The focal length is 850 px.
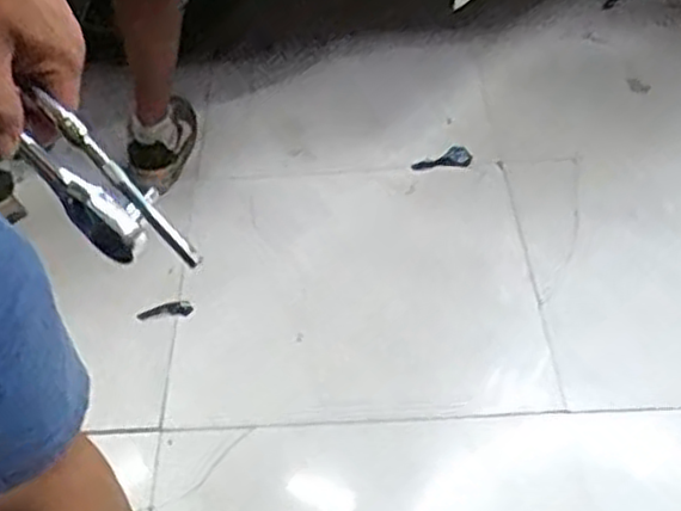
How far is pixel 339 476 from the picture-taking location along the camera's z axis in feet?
4.23

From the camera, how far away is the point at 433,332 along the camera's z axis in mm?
1483

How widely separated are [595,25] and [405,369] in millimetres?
1026

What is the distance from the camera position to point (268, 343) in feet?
4.79

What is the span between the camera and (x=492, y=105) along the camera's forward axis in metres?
1.85

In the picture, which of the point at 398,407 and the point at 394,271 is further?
the point at 394,271

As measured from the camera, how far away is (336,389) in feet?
4.54

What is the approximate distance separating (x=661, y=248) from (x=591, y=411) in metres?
0.39

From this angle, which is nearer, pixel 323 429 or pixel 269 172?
pixel 323 429

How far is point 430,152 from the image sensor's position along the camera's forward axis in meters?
1.82

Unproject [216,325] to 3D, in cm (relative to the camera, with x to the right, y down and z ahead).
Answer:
(-21.5, 12.2, 146.6)

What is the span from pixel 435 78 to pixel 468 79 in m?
0.07

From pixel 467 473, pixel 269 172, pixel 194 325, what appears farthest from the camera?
pixel 269 172

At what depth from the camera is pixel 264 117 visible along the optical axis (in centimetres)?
190.9

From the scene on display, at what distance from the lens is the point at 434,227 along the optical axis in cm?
168.4

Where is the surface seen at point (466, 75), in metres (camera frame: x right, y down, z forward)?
(0.270, -0.386, 1.882)

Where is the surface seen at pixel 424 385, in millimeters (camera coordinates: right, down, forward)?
(135, 211, 1383)

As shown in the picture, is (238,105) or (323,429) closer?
(323,429)

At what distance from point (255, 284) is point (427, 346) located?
1.165 feet

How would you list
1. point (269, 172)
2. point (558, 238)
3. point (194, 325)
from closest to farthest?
point (194, 325)
point (558, 238)
point (269, 172)

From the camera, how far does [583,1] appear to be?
2.00 meters

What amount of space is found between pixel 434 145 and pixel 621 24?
55.8 centimetres

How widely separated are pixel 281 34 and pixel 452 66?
43.2 cm
